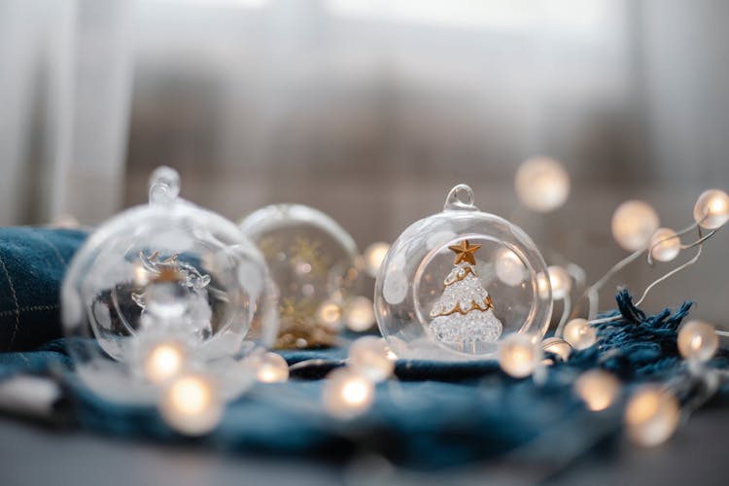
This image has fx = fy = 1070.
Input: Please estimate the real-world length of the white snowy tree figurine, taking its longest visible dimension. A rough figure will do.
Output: ~5 cm
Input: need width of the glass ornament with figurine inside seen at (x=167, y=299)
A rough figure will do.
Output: ~8 cm
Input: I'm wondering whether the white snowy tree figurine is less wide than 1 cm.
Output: No
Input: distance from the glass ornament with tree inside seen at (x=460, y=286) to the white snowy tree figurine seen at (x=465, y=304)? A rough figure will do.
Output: ~1 cm
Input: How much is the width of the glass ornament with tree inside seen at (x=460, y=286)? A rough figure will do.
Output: ~8 cm
